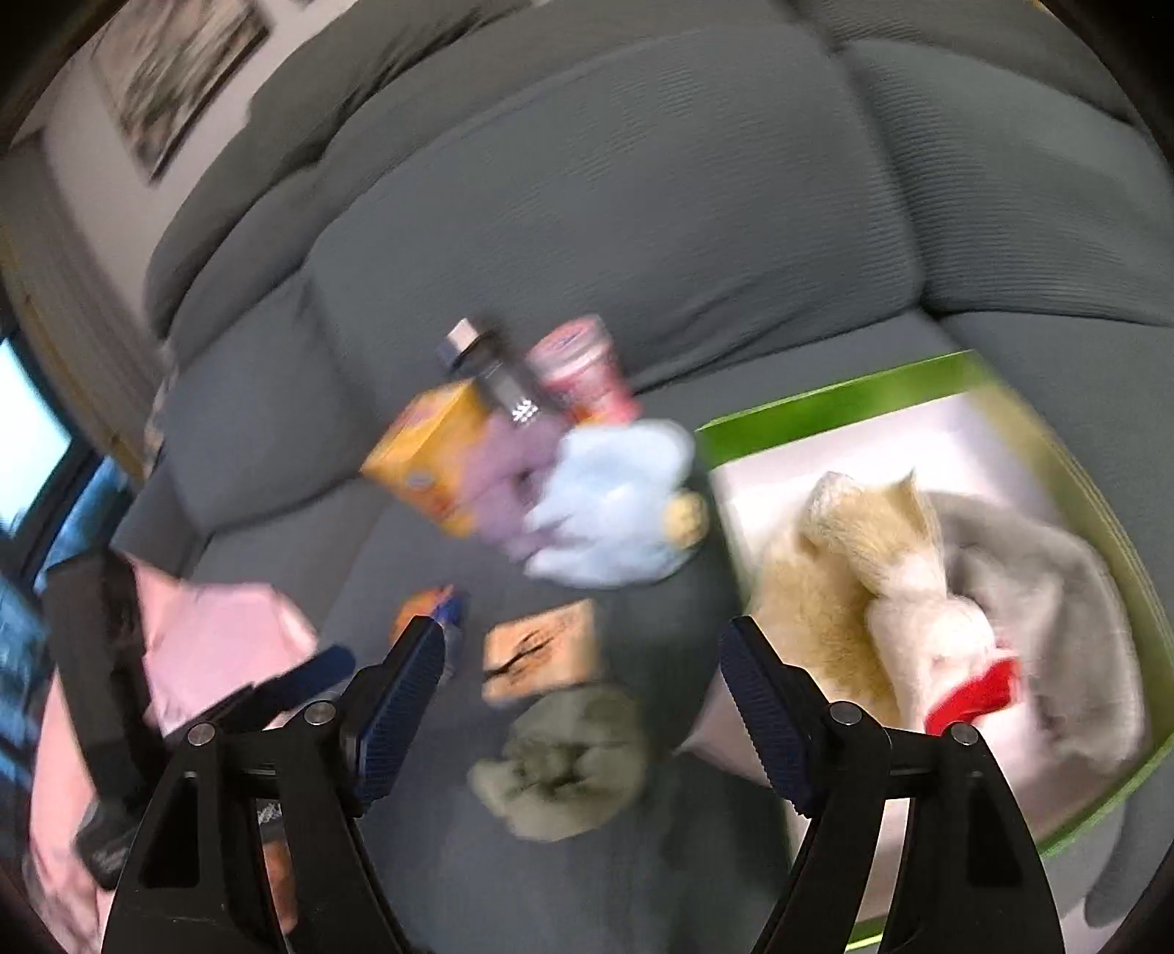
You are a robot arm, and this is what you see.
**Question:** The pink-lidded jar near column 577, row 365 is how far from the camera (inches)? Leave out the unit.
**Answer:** 14.8

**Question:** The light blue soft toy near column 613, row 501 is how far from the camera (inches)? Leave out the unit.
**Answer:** 10.7

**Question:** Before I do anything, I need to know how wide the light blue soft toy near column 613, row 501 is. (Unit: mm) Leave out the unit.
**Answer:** 104

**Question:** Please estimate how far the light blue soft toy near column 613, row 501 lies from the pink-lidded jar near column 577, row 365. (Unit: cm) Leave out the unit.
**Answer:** 15.7

